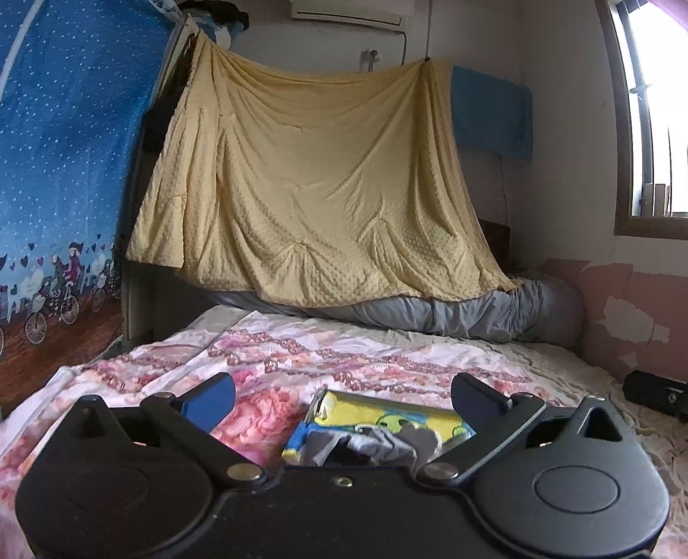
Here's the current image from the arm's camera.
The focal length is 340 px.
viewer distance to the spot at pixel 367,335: 1.12 m.
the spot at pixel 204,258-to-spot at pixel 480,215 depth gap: 0.66 m.
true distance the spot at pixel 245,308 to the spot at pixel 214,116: 0.86 m.
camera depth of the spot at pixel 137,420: 0.08 m.
